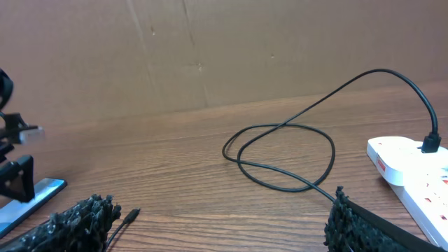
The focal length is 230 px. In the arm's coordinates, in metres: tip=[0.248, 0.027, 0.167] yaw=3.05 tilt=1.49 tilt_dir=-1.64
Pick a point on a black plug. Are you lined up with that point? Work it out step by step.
Black plug: pixel (431, 142)
Going straight down, the gripper lands: below the image
Gap right in the image: about 0.229 m
Gap up in the image: about 0.161 m
Image right, in the arm's axes = (cos(yaw), sin(yaw)) = (cos(3.05), sin(3.05)) = (-0.996, 0.091)
Image up, in the arm's axes = (-sin(yaw), cos(yaw)) = (-0.091, -0.996)
Move = gap right * image right + gap up * image up = 0.229 * (-0.996, 0.091) + 0.161 * (-0.091, -0.996) = (-0.243, -0.140) m
Target = tip + move = (0.248, 0.027) + (-0.243, -0.140) = (0.005, -0.113) m
Length of the move = sqrt((-0.243)^2 + (-0.140)^2) = 0.280 m
Lined up (within 0.02 m)? 0.280 >= 0.02, so no
